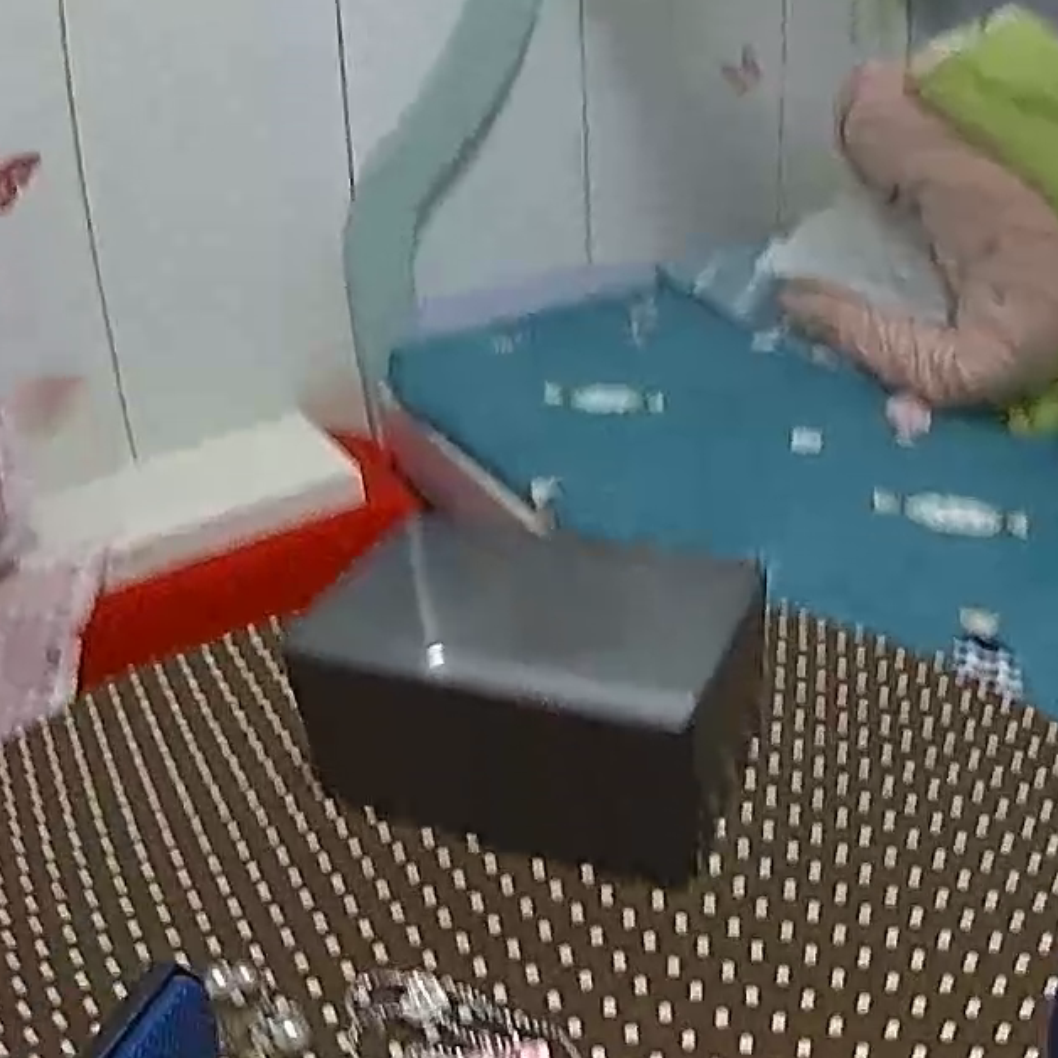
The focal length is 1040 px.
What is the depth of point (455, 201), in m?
1.48
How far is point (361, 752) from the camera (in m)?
0.34
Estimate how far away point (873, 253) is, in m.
1.37
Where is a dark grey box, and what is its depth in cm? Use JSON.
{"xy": [561, 699], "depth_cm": 29.9}
